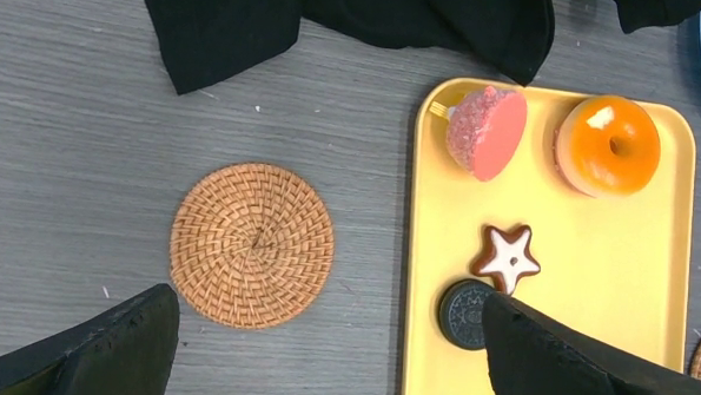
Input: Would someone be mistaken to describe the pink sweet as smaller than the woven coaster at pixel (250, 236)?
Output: No
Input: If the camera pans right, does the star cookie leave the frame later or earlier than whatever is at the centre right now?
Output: Later
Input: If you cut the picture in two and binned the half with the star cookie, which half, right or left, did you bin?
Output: Right
